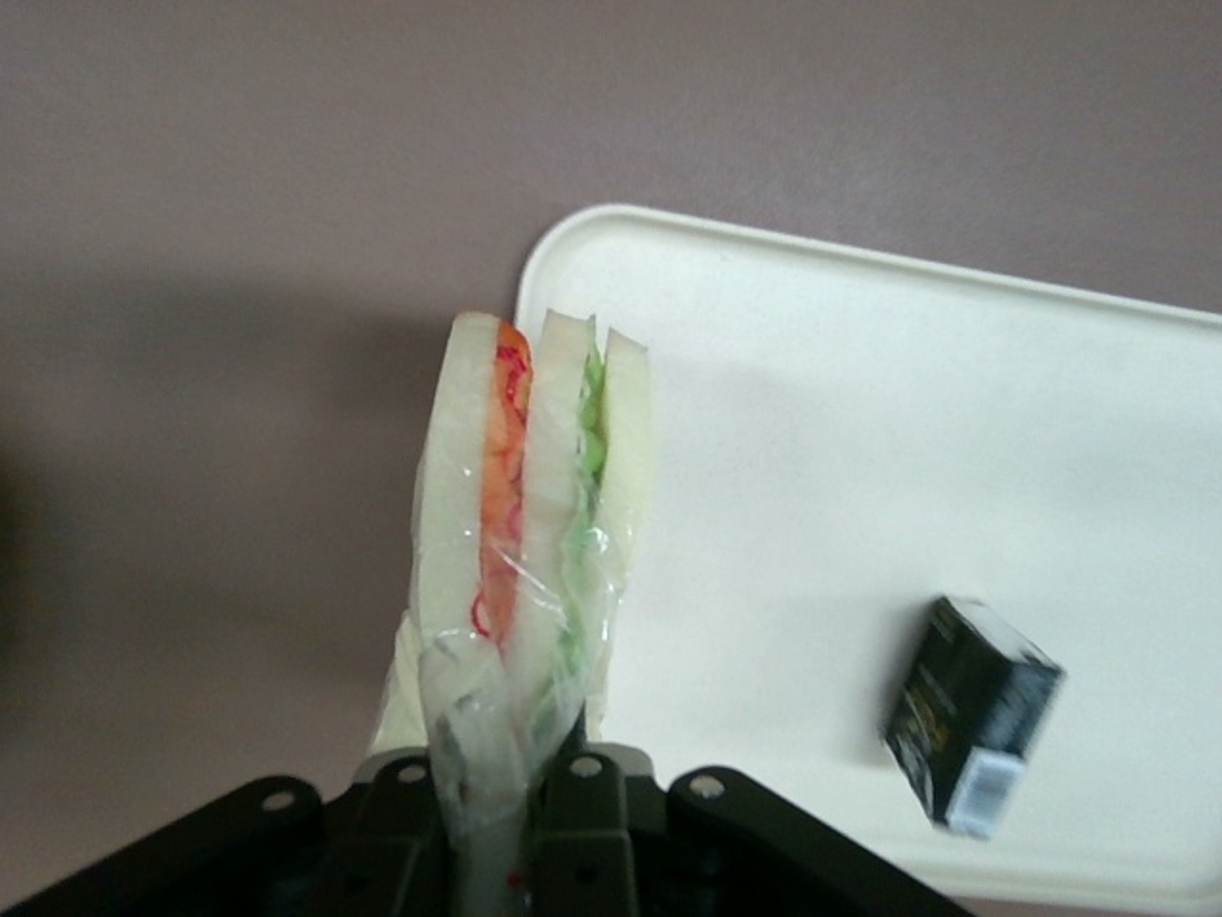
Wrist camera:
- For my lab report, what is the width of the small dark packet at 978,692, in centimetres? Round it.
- Maybe 5 centimetres.
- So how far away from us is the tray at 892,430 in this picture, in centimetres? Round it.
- 29 centimetres from the camera.
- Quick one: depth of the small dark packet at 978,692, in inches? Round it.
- Looks like 11 inches.
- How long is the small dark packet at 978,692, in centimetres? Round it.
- Probably 8 centimetres.
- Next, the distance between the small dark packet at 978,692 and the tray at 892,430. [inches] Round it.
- Roughly 4 inches.
